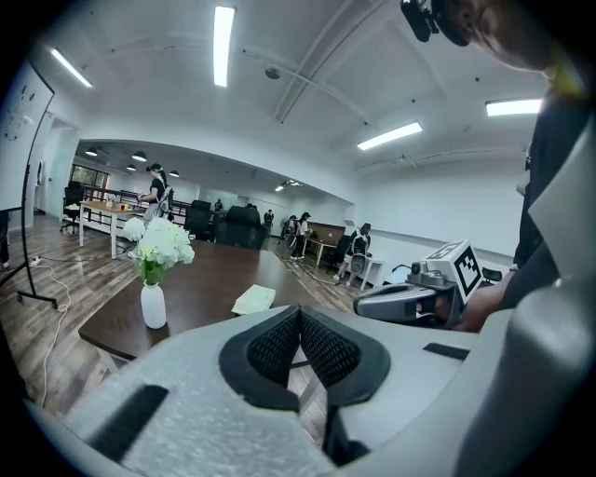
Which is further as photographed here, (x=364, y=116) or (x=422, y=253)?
(x=422, y=253)

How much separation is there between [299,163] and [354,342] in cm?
360.8

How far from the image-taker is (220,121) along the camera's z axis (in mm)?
2339

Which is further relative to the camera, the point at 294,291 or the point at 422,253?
the point at 422,253

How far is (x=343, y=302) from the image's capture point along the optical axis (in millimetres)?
2228

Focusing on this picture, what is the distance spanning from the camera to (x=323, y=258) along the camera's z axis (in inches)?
183.13

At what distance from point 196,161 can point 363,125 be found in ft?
19.338

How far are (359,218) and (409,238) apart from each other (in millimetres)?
1511

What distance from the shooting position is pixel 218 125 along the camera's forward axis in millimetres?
2343

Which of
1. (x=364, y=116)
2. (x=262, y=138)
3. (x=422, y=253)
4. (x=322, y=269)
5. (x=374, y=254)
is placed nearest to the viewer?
(x=364, y=116)

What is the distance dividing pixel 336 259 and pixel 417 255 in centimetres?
216.4

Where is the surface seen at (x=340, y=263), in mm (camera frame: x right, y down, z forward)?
(1269, 828, 4020)

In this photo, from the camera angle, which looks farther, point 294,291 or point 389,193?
point 389,193

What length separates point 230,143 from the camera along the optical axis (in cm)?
252.4

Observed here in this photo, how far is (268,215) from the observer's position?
498.5 centimetres

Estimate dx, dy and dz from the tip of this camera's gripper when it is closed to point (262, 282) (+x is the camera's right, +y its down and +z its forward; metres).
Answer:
(-0.196, 0.199, 0.603)

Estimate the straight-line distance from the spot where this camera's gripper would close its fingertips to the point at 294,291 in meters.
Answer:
0.646

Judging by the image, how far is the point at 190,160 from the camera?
4.412 metres

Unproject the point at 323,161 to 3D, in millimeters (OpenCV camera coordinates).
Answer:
(687, -1951, 3427)

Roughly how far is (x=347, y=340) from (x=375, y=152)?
13.109 feet

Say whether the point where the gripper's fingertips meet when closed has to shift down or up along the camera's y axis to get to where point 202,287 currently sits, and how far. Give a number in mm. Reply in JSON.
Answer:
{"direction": "down", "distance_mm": 165}

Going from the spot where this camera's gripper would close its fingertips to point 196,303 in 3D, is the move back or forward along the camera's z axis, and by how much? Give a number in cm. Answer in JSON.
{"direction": "forward", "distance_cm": 28.8}

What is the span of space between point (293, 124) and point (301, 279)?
369.5cm

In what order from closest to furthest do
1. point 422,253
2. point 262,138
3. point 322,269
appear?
point 422,253, point 262,138, point 322,269

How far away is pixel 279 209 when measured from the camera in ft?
18.025

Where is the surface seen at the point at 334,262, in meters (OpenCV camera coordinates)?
(1.124, 0.816, 4.121)

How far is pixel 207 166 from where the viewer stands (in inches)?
184.79
